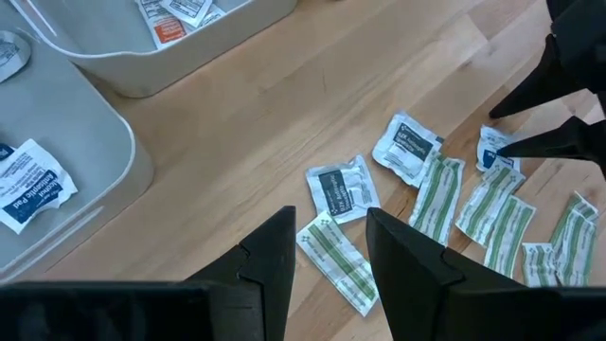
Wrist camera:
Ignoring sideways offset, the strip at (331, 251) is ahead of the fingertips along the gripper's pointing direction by 115 mm.
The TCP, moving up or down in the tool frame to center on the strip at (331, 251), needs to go 89 mm down.
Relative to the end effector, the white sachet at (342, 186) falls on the right.
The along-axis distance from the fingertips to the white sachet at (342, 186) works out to 142 mm.
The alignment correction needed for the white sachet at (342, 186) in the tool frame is 21 mm right and 43 mm down.
